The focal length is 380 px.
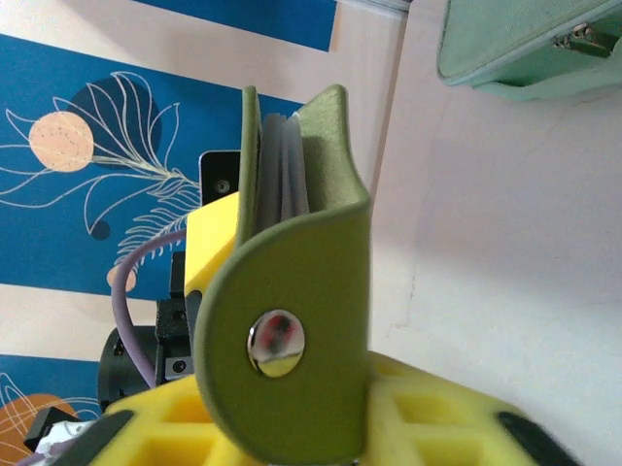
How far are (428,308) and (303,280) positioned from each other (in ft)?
1.507

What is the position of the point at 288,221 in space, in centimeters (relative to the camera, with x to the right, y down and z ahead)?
(-0.4, -0.2, 6.8)

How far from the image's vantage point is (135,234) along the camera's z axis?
68.0 cm

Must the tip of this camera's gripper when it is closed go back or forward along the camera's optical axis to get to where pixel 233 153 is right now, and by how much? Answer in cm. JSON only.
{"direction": "forward", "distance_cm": 12.4}

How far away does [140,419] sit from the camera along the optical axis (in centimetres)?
6.2

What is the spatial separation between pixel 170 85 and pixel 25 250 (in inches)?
14.86

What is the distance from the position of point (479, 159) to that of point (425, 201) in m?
0.116

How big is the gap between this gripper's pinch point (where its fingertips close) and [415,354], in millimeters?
450

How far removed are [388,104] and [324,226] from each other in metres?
0.729

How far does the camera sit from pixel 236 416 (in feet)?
0.203

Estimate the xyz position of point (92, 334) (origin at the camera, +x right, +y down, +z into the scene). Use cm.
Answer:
(-38.8, 18.2, 68.0)

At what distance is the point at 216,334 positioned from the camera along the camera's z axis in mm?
61

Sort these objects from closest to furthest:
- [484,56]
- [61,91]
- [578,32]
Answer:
[578,32] → [484,56] → [61,91]

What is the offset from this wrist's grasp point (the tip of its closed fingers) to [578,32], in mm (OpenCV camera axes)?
(166, -158, 141)

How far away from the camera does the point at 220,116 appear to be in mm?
701

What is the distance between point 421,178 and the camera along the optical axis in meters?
0.563

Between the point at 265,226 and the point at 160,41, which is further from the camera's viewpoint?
the point at 160,41

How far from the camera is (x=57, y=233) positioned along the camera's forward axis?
652 mm

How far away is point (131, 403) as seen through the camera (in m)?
0.067

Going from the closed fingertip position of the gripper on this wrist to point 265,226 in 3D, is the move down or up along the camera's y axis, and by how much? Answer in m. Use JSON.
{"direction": "up", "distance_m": 0.035}

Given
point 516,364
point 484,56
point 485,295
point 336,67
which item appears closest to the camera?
point 484,56

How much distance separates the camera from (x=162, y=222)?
68.9cm

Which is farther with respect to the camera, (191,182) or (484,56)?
(191,182)

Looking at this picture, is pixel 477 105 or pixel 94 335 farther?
pixel 94 335

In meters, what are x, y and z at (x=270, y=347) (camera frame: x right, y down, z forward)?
(-0.006, 0.019, 0.064)

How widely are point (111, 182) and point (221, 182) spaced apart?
0.543 meters
